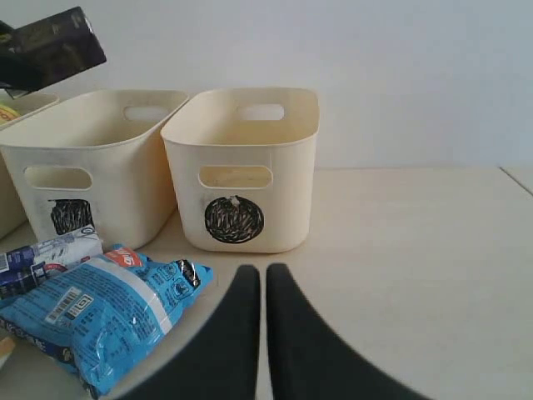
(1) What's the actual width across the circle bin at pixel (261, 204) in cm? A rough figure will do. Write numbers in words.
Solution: Sixteen centimetres
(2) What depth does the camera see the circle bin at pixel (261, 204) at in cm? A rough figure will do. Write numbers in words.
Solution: Forty-five centimetres
